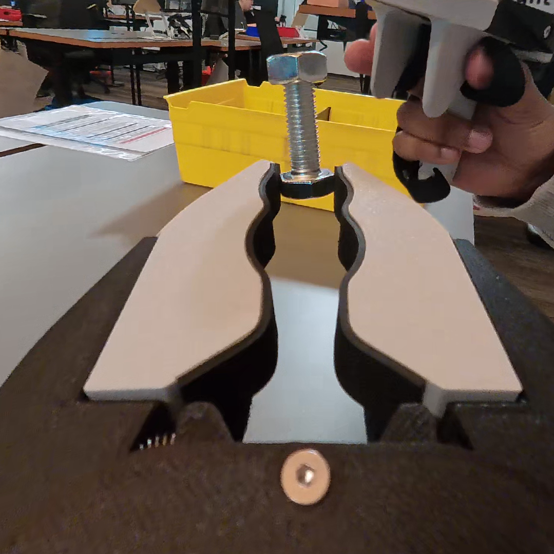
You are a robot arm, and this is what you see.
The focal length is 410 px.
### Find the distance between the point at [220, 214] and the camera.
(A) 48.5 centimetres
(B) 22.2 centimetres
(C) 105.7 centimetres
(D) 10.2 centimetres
D

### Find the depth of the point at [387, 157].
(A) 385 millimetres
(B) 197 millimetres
A

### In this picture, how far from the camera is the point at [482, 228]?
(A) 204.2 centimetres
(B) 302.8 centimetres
A

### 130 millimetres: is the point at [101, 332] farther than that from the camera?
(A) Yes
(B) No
B

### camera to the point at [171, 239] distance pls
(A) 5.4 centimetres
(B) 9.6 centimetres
B

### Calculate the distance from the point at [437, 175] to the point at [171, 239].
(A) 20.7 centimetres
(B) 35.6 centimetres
A

